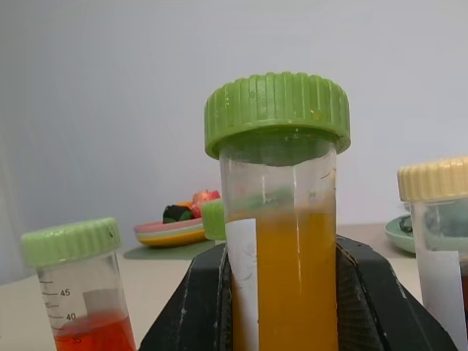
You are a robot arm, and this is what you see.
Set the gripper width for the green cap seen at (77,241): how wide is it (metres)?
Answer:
0.013m
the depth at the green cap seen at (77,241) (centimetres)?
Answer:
13.4cm
